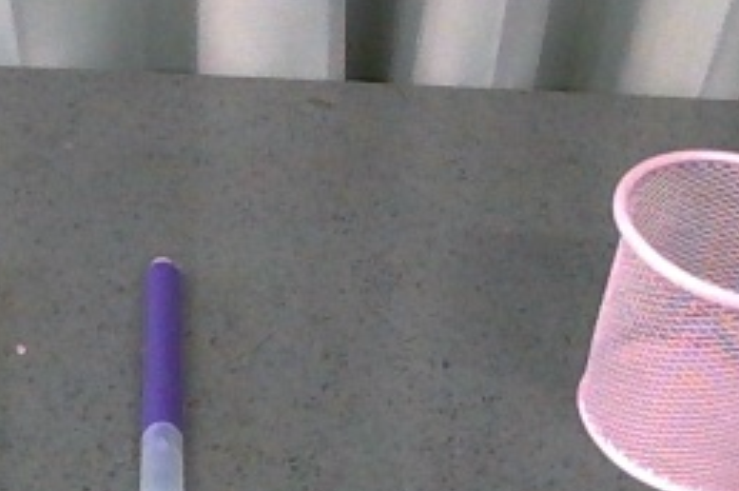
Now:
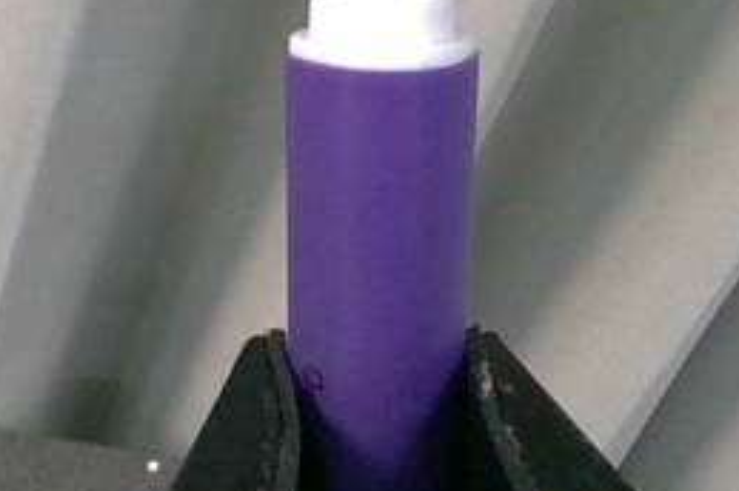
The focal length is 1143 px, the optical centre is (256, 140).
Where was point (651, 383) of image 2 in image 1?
out of view
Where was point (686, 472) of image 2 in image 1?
out of view
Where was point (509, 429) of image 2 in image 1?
on the gripper
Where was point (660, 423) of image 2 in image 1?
out of view
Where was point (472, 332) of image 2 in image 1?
on the gripper
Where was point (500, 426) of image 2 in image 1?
on the gripper
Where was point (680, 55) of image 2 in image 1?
out of view
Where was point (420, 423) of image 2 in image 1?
on the gripper
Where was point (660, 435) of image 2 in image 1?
out of view
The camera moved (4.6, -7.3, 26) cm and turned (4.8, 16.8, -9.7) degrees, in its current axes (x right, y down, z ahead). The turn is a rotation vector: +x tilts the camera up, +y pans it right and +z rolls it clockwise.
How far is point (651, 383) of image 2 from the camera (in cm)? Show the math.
Same point in image 1: out of view, so can't triangulate
Estimated depth ≈ 44.8 cm
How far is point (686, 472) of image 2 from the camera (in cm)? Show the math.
Same point in image 1: out of view, so can't triangulate
Estimated depth ≈ 52.3 cm
